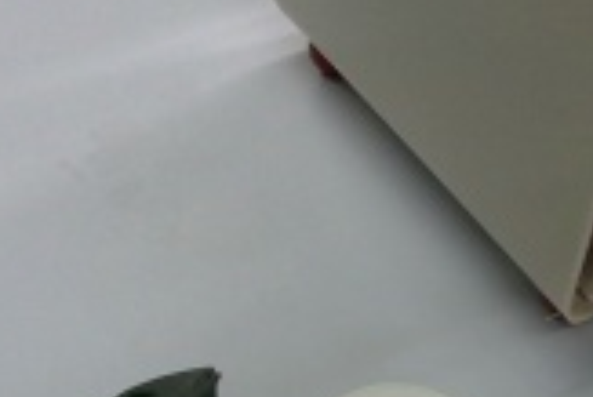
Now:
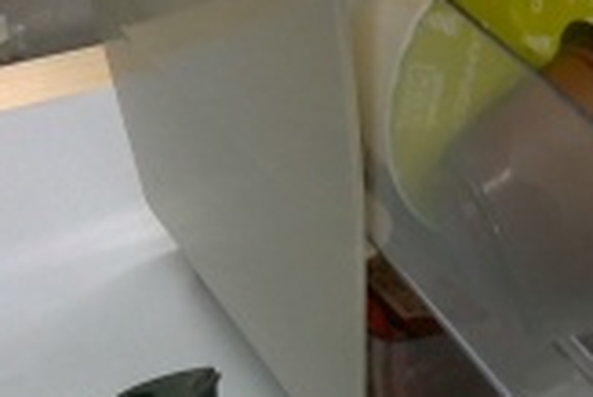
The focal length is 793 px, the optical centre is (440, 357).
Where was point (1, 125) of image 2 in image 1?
out of view
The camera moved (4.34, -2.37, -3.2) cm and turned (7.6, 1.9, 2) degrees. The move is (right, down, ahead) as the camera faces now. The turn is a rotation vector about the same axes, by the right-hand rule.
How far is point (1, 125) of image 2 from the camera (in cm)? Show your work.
In image 1: out of view, so can't triangulate
Depth ≈ 37.5 cm
